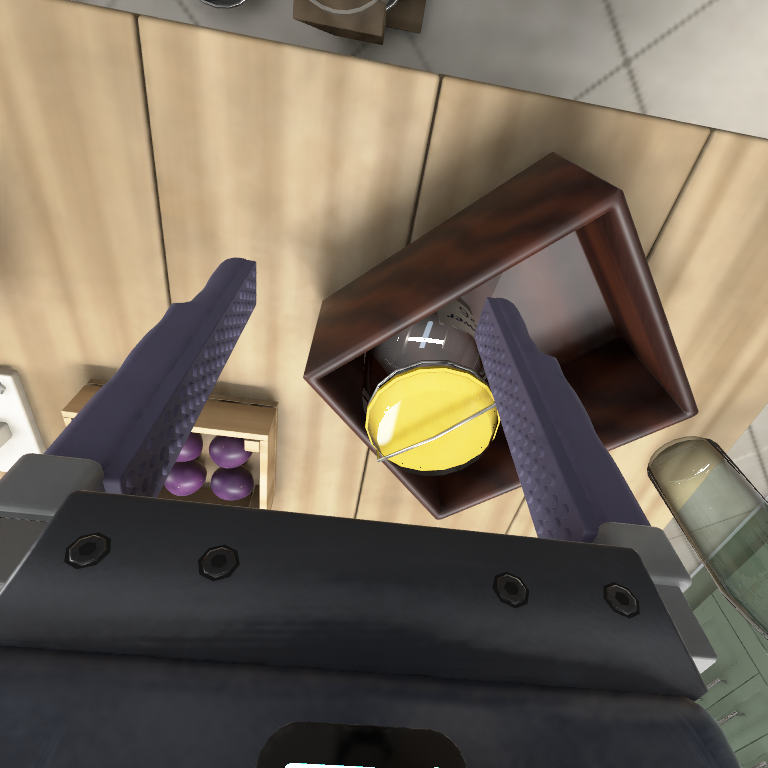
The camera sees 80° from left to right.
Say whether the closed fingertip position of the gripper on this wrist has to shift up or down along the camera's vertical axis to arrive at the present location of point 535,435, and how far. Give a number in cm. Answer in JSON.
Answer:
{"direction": "down", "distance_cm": 4.3}

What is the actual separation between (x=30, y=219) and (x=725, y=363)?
577mm

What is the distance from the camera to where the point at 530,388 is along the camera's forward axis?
0.119 metres

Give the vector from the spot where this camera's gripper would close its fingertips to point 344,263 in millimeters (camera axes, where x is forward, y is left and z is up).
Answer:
(189, 26, 63)

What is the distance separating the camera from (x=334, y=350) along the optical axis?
28.3cm

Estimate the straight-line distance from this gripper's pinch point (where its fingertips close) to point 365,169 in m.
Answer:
0.191

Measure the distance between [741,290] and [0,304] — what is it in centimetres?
60.1

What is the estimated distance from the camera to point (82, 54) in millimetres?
278

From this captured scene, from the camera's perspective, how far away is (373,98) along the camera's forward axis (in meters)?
0.291

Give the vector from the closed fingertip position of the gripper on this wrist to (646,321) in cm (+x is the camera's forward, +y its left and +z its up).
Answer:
(10.8, -16.2, 0.7)

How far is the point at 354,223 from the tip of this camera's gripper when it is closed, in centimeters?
19.3

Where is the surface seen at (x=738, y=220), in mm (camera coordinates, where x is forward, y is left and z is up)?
(335, -260, 120)

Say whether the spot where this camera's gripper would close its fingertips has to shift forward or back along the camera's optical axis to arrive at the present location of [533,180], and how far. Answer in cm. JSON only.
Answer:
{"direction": "forward", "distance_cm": 12.5}

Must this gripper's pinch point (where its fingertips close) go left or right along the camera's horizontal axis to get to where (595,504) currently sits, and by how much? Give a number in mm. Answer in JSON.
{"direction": "right", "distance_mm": 45}

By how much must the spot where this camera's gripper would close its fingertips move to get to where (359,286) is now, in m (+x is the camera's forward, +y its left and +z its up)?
(0.177, 0.014, 0.043)

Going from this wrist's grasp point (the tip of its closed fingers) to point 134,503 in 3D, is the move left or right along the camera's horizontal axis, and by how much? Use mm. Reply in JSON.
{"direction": "left", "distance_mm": 28}

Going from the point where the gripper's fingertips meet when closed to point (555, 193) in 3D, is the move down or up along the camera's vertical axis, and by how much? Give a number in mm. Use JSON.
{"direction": "up", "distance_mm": 77}

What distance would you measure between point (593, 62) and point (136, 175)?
39.42 inches

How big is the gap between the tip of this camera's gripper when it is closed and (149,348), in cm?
8.1

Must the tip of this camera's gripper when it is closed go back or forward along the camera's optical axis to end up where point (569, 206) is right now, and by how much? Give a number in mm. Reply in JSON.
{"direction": "forward", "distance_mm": 72}
